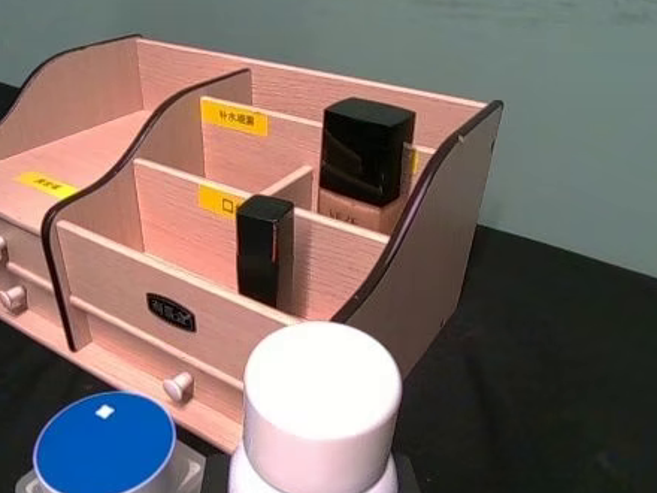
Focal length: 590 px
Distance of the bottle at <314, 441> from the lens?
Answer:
about 0.111 metres
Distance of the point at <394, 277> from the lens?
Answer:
about 0.256 metres
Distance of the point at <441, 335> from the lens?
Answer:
about 0.367 metres
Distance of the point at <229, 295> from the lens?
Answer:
about 0.243 metres
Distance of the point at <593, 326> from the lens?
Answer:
about 0.384 metres
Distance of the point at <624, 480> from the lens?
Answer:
about 0.282 metres
